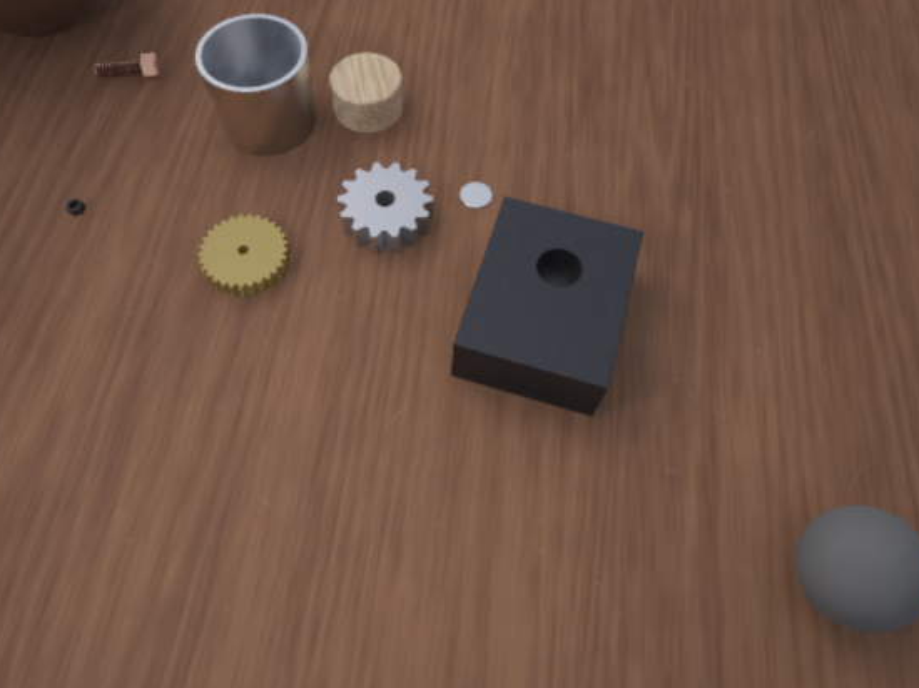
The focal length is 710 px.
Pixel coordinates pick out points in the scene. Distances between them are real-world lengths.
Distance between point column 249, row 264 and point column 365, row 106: 0.133 metres
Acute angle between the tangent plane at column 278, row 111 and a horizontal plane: 88°
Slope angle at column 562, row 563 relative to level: 0°
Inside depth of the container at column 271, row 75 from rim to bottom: 0.056 metres
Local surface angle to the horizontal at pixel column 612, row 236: 0°
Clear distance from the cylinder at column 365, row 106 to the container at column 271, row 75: 0.012 metres
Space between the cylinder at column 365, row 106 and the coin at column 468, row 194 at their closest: 0.072 metres
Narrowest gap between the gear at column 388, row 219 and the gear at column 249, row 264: 0.035 metres
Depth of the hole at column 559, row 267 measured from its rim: 0.014 metres
